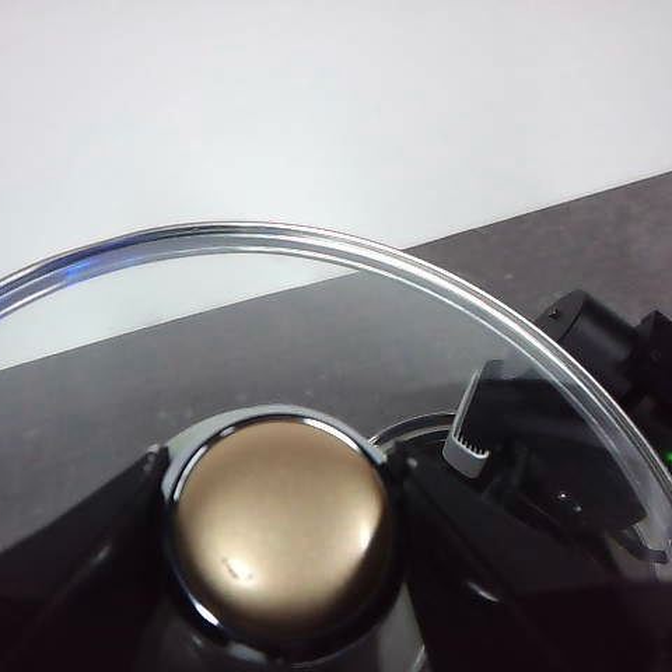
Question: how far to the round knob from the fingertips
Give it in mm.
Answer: 26 mm

